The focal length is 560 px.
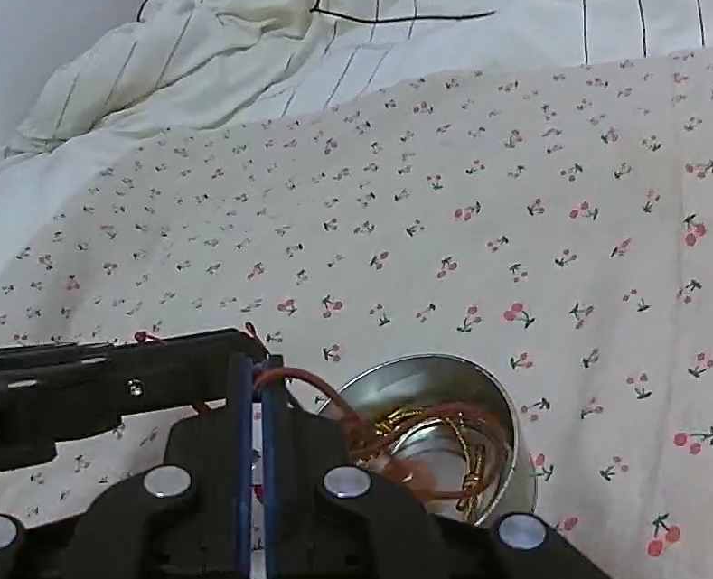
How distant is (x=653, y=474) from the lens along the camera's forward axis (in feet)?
0.624

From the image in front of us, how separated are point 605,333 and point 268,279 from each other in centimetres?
24.0

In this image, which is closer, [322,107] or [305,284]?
[305,284]

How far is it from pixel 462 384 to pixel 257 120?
0.482 m

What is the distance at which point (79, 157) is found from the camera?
2.007 feet

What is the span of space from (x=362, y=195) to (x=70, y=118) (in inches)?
19.23

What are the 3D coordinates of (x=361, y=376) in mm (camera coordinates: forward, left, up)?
(254, -3, -40)

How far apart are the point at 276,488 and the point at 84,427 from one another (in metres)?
0.054

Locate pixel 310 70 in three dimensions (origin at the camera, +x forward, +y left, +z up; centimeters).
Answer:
(65.5, 5.2, 27.1)

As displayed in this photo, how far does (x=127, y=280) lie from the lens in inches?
19.89

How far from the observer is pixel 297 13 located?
0.694 meters

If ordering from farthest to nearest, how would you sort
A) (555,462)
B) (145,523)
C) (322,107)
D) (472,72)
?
1. (322,107)
2. (472,72)
3. (555,462)
4. (145,523)

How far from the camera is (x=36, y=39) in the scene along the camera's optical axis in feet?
2.340

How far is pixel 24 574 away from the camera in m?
0.060

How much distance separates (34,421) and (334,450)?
6.4 cm

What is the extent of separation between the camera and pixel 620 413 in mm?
217

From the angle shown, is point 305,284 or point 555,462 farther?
point 305,284

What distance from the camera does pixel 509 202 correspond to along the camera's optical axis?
0.340 metres

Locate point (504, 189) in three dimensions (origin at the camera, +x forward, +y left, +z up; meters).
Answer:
(0.349, -0.097, 0.063)

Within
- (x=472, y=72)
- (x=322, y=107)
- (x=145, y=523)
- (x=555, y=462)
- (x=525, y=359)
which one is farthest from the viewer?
(x=322, y=107)

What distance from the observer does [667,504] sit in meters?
0.179

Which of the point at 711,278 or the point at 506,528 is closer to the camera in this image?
the point at 506,528

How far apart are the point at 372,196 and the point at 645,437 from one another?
0.266 m
